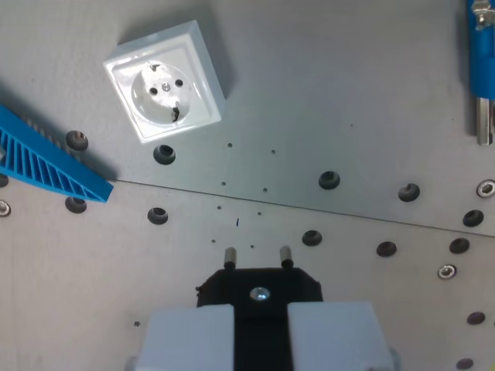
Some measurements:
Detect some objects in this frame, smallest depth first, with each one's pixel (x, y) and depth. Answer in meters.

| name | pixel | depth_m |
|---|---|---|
| white power socket | [166, 82] | 0.321 |
| blue tool | [26, 155] | 0.353 |

